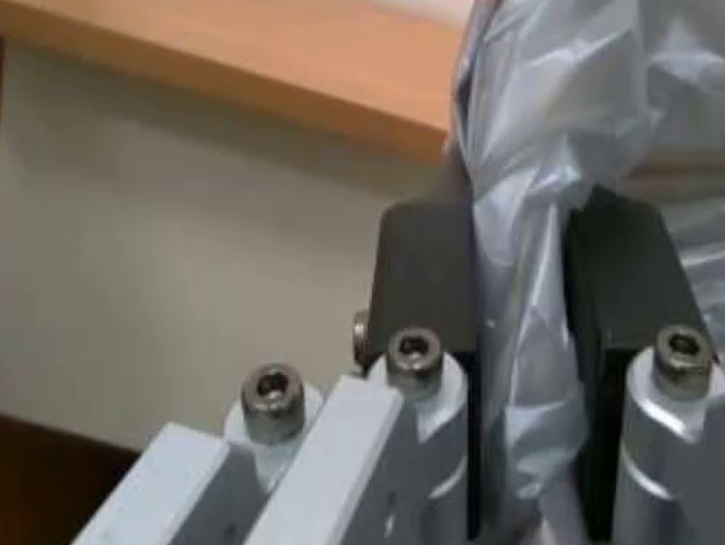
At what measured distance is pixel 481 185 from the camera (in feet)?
0.418

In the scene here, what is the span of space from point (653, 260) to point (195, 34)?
0.261 m

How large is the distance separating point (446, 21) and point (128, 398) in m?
0.383

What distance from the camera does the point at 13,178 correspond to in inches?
13.58

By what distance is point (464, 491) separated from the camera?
0.103 m

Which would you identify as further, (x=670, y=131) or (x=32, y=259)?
(x=32, y=259)

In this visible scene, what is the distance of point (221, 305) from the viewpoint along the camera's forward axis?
350 mm

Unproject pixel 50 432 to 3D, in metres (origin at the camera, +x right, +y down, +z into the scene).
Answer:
(-0.154, 0.058, 0.382)

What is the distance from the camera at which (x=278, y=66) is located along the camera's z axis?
31.9 centimetres

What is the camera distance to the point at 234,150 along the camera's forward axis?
1.076 ft

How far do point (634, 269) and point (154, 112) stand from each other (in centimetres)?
25.9

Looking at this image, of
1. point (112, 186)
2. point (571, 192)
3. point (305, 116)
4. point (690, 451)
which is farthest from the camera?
point (112, 186)

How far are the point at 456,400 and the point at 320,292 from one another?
0.806 ft

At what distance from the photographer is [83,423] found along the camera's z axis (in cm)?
37.5

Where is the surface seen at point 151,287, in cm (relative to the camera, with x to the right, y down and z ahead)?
(-9.8, 0.4, 35.1)

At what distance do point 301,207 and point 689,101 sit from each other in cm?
21.6

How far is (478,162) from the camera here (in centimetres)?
12.9

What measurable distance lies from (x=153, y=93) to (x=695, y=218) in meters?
0.243

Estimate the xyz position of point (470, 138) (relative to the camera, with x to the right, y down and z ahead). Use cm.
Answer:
(2.0, -1.9, 13.3)

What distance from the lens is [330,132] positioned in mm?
318

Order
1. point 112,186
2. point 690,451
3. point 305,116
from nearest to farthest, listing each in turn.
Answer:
point 690,451, point 305,116, point 112,186

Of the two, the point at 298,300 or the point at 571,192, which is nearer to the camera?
the point at 571,192
